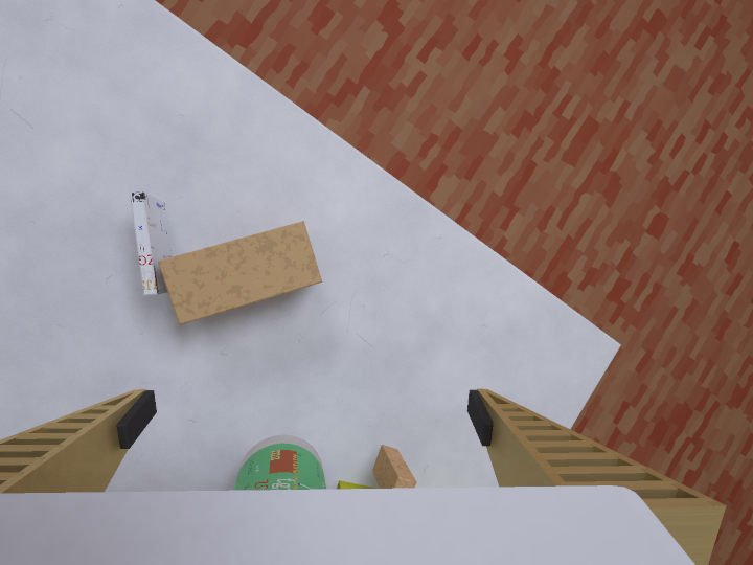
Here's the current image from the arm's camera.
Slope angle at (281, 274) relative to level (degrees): 0
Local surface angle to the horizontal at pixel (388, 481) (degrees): 90
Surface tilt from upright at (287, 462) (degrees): 0
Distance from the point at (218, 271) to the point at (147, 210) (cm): 5.4
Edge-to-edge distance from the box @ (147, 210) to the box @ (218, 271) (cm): 0.5
